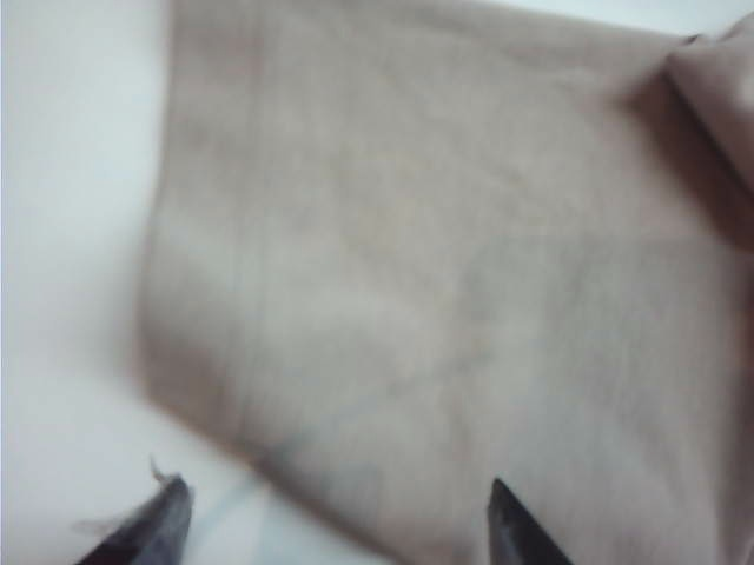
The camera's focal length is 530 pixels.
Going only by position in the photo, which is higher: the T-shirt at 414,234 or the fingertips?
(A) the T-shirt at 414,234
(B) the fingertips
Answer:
A
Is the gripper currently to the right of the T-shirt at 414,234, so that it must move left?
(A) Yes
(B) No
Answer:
B
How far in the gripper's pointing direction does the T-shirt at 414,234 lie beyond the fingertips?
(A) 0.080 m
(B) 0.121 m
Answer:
A
